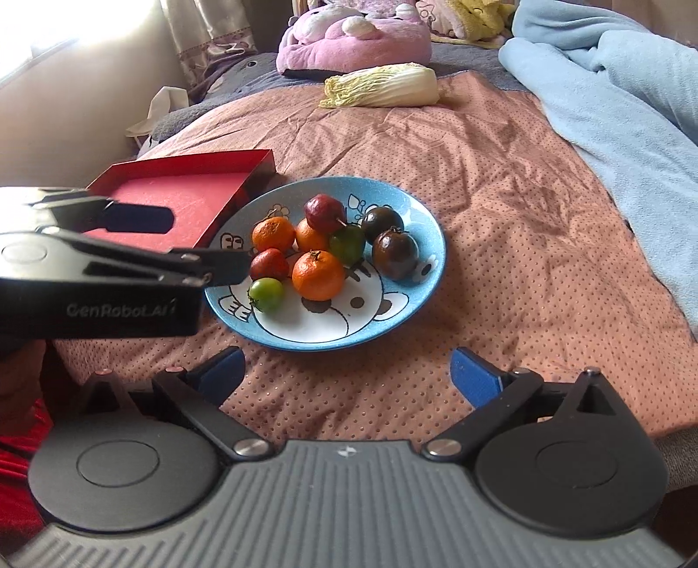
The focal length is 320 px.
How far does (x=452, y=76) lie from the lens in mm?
561

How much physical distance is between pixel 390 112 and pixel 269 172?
0.237 m

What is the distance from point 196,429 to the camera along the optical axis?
0.062 metres

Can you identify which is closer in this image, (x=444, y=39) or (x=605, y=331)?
(x=605, y=331)

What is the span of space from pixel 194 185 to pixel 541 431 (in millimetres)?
455

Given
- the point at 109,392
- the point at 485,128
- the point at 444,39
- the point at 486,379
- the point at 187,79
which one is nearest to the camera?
the point at 109,392

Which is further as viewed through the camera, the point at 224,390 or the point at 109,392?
the point at 224,390

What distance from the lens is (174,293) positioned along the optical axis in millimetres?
91

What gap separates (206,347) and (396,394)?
0.468ft

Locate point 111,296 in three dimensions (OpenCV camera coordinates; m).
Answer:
(-0.068, 0.007, 0.076)

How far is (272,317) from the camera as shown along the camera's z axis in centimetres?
24.9

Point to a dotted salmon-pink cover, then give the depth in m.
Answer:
[501, 184], 0.325 m

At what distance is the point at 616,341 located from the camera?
0.583ft

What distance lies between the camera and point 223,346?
226 millimetres

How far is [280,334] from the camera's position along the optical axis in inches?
9.14

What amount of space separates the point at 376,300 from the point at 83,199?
0.711 ft

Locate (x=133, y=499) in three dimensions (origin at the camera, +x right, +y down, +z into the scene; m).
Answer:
(-0.035, 0.037, 0.035)

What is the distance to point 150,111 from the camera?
103.0 centimetres
